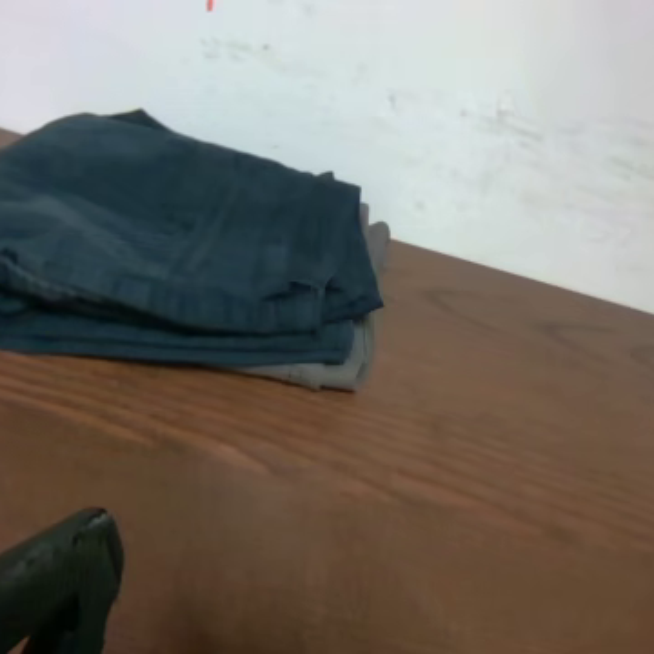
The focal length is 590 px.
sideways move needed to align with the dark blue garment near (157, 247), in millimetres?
160 millimetres to the left
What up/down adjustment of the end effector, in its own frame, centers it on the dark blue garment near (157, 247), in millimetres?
49 millimetres down
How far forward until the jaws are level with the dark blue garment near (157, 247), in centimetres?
29.6 centimetres
